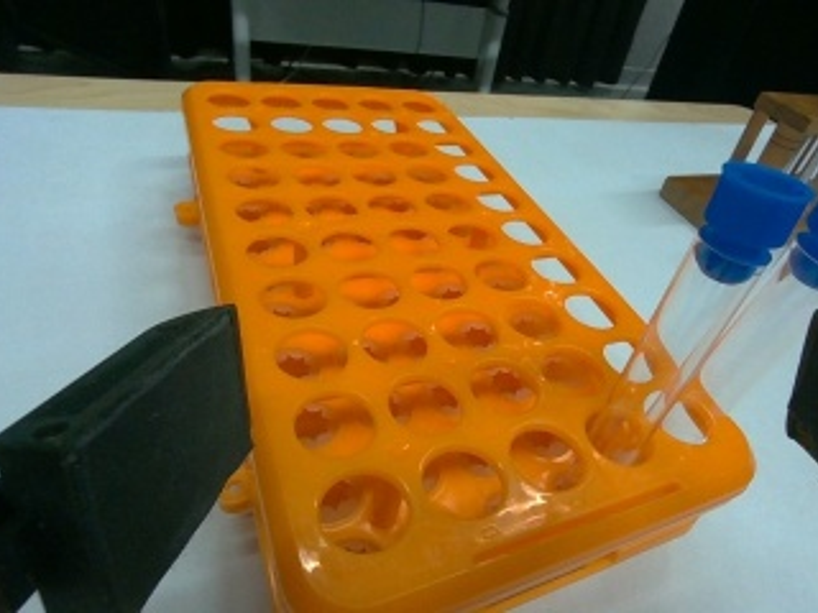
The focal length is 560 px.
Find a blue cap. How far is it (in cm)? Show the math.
Position in the image: (760, 197)
Edges: (726, 281), (772, 170)
Span in pixels = √((772 − 726)² + (281 − 170)²) = 120 px
True span ≈ 2.2 cm
Depth = focal length × true span / span in pixels = 560 × 2.2 / 120 = 10.3 cm
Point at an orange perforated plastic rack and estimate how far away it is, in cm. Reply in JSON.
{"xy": [435, 325], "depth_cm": 16.0}
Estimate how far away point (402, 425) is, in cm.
13.4
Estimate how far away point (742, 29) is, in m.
1.29
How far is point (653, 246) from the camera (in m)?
0.32
